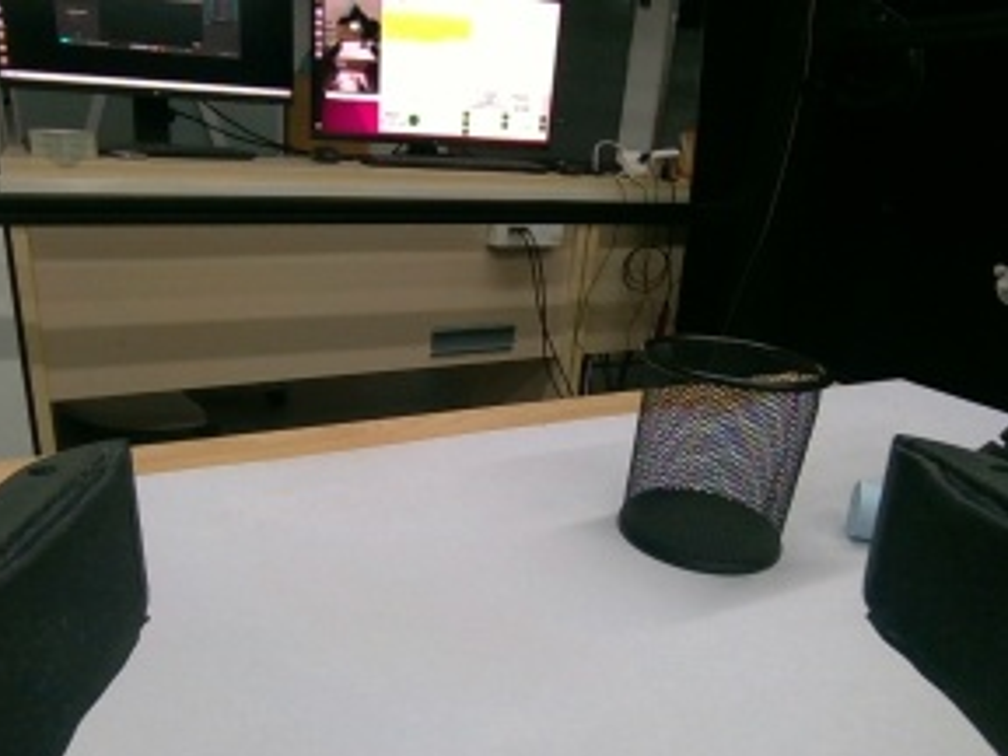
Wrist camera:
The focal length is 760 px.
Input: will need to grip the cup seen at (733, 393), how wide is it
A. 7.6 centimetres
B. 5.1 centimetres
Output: A.
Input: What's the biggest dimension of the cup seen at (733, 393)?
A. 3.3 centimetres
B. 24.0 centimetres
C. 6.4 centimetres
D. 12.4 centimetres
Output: D.
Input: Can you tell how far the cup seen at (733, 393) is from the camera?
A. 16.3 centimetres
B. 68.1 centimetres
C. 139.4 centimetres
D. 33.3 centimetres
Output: D.
